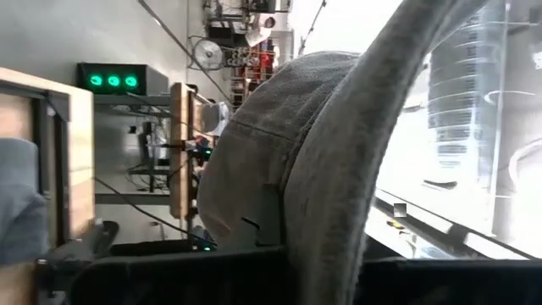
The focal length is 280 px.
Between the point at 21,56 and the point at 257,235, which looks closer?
the point at 257,235

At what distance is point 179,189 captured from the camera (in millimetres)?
1566

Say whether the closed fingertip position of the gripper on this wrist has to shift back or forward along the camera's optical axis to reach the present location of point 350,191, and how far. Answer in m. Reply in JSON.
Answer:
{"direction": "back", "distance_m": 0.047}

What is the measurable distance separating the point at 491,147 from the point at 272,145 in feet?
8.642

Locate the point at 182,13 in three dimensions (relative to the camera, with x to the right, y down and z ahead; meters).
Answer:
(-1.354, -2.118, 4.075)

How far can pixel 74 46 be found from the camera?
75.58 inches

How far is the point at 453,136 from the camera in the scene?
2.296 m

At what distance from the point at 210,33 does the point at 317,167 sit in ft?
19.136

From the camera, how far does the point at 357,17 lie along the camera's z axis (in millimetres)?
3929

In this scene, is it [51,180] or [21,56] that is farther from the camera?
[21,56]

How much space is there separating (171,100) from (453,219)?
1826 millimetres

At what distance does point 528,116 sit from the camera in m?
1.963

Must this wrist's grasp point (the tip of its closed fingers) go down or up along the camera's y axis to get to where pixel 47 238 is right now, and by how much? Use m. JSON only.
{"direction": "down", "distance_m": 0.137}

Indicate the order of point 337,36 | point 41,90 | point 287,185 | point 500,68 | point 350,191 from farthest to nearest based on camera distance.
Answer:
point 337,36 → point 500,68 → point 41,90 → point 287,185 → point 350,191

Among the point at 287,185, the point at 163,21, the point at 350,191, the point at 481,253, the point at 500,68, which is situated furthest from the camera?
the point at 163,21

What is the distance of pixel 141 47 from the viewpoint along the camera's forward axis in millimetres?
2928

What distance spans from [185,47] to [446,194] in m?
4.076

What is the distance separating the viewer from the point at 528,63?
1968mm

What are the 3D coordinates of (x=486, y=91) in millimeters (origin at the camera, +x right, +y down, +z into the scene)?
(1681, -494, 2135)

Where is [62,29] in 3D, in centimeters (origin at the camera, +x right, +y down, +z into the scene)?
(-140.4, -83.6, 180.8)

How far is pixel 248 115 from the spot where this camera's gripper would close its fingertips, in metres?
0.052

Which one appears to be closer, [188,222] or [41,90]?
[41,90]

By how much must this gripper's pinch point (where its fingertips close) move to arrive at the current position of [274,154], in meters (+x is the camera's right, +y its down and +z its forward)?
(-0.009, -0.019, 0.008)

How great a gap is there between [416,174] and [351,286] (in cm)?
292.1

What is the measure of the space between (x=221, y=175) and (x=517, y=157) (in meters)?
2.607

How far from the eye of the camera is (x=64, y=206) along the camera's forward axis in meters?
0.591

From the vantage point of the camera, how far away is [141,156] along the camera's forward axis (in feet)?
8.229
